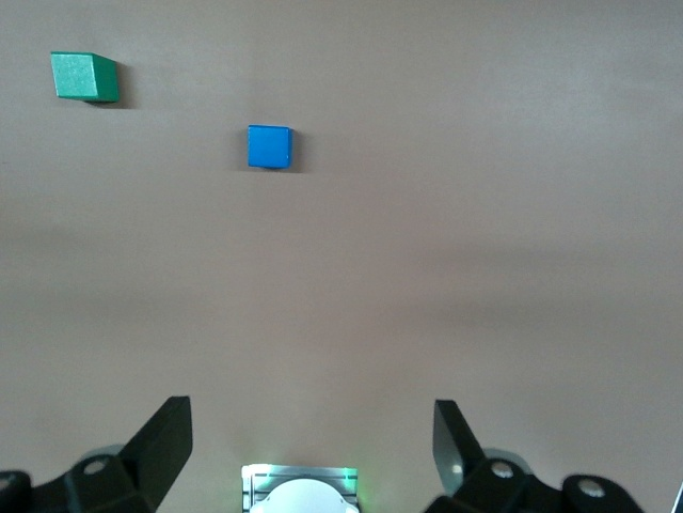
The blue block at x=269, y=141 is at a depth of 500 mm.
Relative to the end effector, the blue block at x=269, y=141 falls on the left.
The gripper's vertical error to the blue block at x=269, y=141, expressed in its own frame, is 161 mm up.
